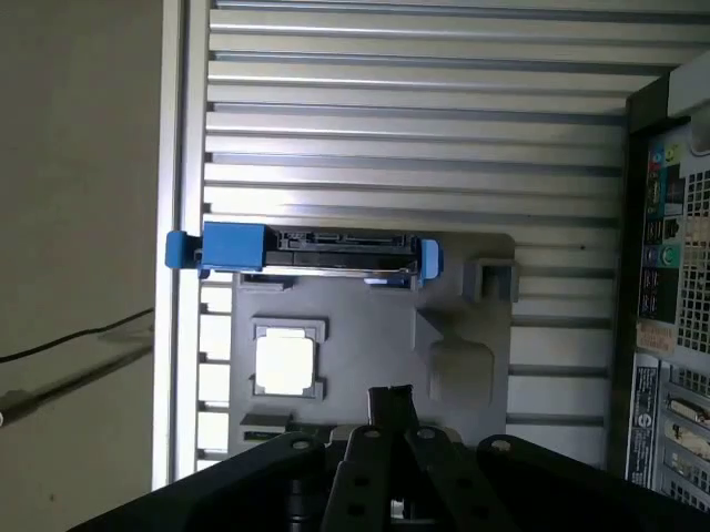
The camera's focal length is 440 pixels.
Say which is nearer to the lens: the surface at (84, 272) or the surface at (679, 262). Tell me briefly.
Should be the surface at (679, 262).
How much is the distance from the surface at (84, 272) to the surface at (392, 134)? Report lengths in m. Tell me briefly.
Close to 1.140 metres.
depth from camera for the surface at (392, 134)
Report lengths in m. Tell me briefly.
Approximately 0.348 metres.
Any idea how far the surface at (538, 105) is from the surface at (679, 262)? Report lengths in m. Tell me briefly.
0.154 metres or so.
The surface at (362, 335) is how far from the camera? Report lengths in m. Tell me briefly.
Looks like 0.339 metres.
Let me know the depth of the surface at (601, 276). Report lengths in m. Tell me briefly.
About 0.343 metres.
